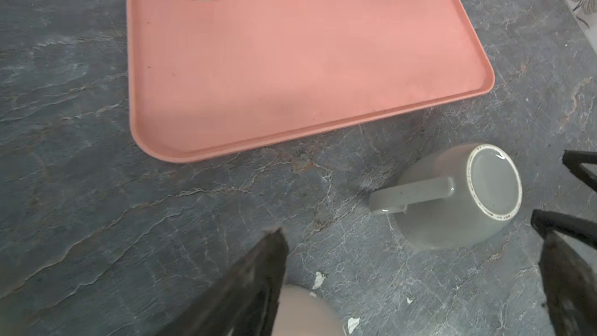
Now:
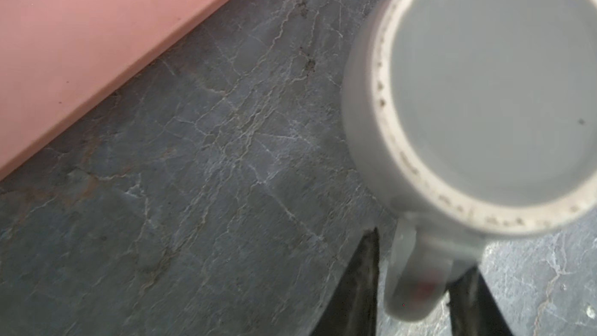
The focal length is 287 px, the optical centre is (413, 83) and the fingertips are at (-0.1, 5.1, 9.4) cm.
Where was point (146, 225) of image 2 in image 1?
[326, 198]
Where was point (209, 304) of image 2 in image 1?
[340, 256]
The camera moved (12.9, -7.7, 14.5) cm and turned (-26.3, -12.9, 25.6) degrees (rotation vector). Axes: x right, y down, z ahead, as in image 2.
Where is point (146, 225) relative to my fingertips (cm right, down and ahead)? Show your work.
In image 1: (326, 198)
Lens distortion: small
Without the rotation = (326, 198) rotated by (26.3, 12.9, -25.6) degrees = (420, 72)
Shift in x = 420 - 146 = 274 px
Pixels from centre = 420 - 413 = 7 px
Depth = (focal length · move right - pixels from centre · move ahead) / shift = (287 · 12.9 - 7 · 14.5) / 274 = (3702.3 - 101.5) / 274 = 3600.8 / 274 = 13.1 cm
Right of the camera ≈ -12.2 cm
Down from the camera ≈ 6.1 cm
Offset = (right, down, depth) - fingertips = (-12.2, 6.1, 13.1) - (-0.1, 5.1, 9.4) = (-12.1, 1.0, 3.7) cm
If I closed now, would that point be between the fingertips? no
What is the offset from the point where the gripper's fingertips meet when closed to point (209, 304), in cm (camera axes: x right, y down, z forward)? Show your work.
In image 1: (340, 256)
Lens distortion: small
Without the rotation = (340, 256) rotated by (26.3, 12.9, -25.6) degrees = (453, 108)
Shift in x = 453 - 209 = 244 px
Pixels from centre = 453 - 413 = 40 px
Depth = (focal length · move right - pixels from centre · move ahead) / shift = (287 · 12.9 - 40 · 14.5) / 244 = (3702.3 - 580) / 244 = 3122.3 / 244 = 12.8 cm
Right of the camera ≈ -9.2 cm
Down from the camera ≈ 9.3 cm
Offset = (right, down, depth) - fingertips = (-9.2, 9.3, 12.8) - (-0.1, 5.1, 9.4) = (-9.1, 4.2, 3.4) cm
If I closed now, would that point be between the fingertips? no
